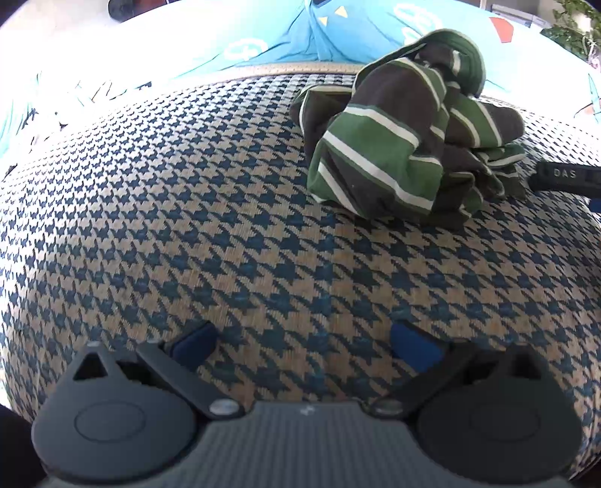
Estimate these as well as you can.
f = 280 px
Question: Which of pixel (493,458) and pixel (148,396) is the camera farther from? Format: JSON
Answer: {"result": "pixel (148,396)"}

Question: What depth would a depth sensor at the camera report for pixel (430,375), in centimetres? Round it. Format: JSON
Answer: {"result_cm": 7}

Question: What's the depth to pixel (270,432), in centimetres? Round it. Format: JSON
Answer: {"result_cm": 5}

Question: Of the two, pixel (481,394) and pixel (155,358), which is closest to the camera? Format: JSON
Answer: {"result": "pixel (481,394)"}

